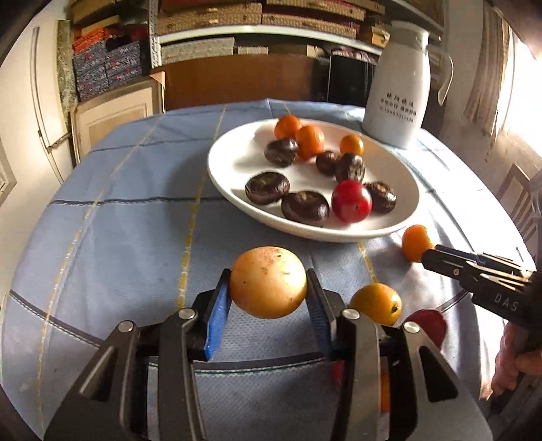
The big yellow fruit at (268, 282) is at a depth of 9.9cm.
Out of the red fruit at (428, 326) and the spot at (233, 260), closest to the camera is the red fruit at (428, 326).
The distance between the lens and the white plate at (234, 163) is 25.1cm.
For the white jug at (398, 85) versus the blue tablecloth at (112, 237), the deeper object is the white jug.
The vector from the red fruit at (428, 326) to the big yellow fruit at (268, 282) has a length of 11.2cm.
